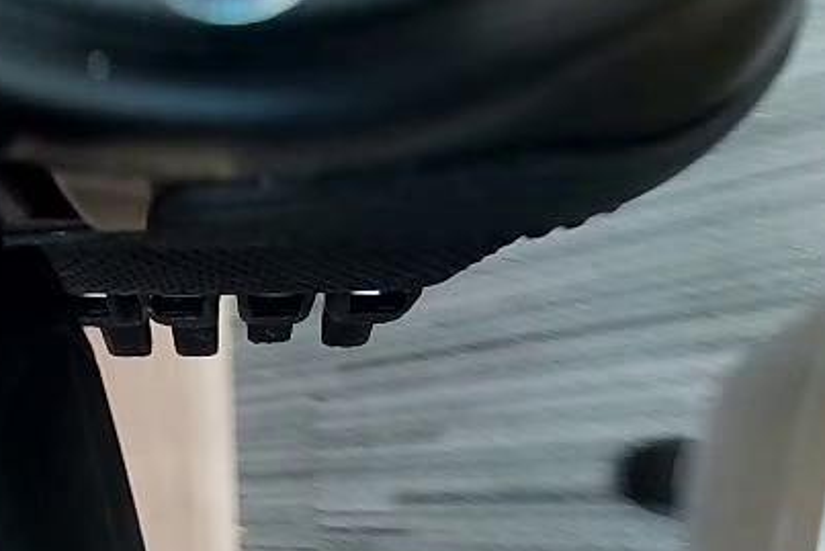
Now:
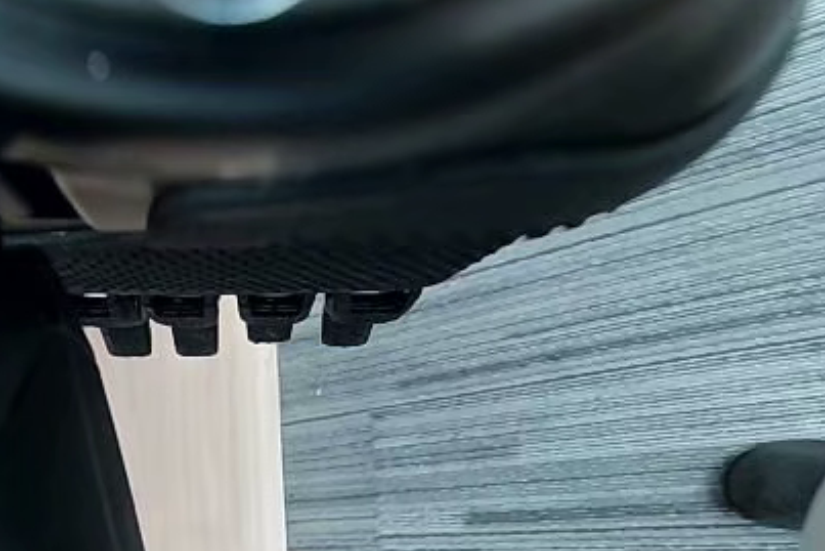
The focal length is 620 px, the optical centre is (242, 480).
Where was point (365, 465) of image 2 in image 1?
[304, 445]
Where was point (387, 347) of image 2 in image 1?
hidden
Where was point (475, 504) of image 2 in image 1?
[402, 485]
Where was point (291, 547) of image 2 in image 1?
[240, 522]
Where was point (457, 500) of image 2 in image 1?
[386, 481]
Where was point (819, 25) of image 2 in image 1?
hidden
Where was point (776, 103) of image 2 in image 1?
hidden
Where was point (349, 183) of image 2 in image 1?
on the gripper
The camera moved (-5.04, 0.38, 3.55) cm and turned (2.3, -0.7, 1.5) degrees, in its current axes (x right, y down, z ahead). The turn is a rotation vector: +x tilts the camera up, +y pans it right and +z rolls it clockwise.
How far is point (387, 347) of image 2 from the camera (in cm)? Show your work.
Same point in image 1: hidden, so can't triangulate
Depth ≈ 66.6 cm
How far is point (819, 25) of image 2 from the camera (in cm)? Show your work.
Same point in image 1: hidden, so can't triangulate
Depth ≈ 45.5 cm
